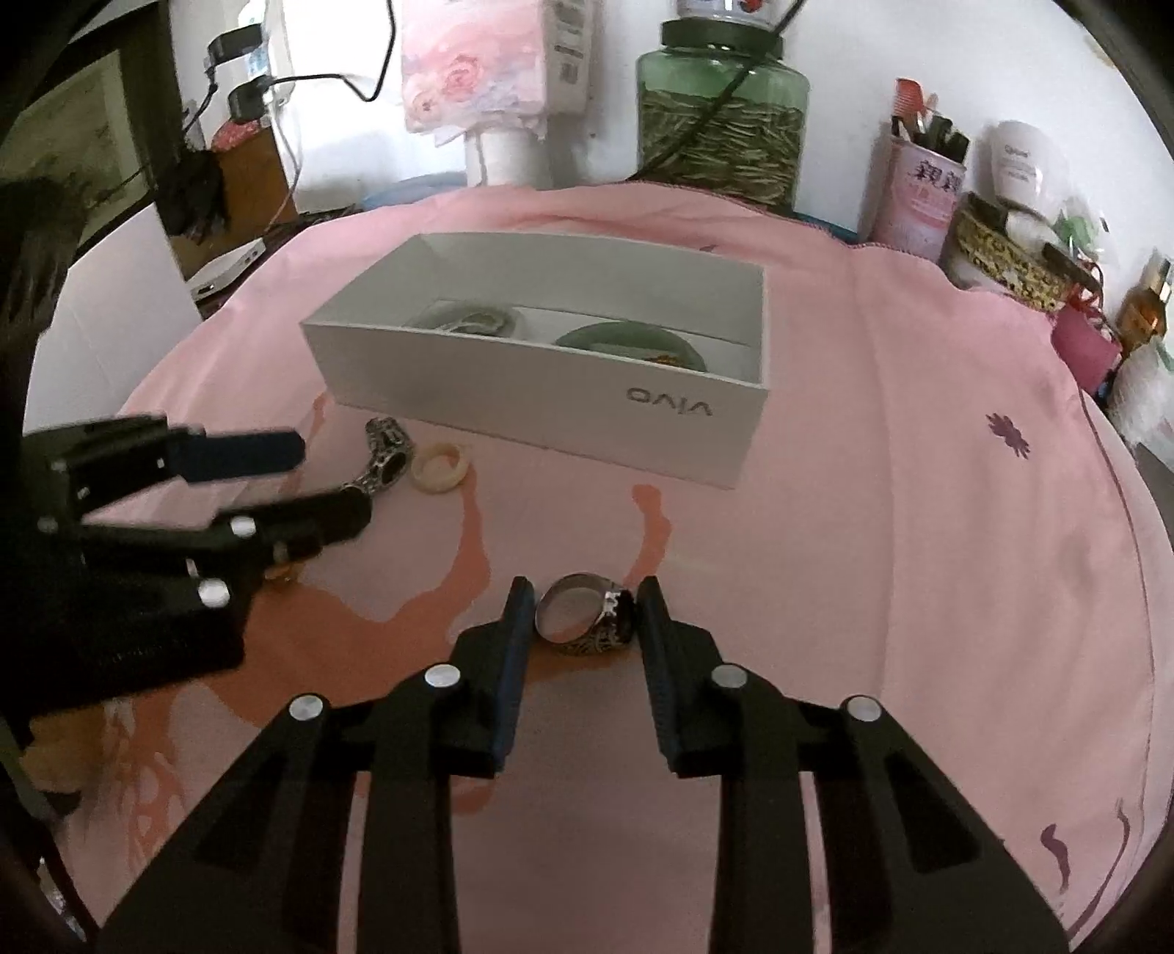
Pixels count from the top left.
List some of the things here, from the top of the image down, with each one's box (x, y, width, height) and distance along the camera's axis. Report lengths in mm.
white box: [302, 233, 467, 254], 136 mm
beige ring: [410, 443, 60, 51], 157 mm

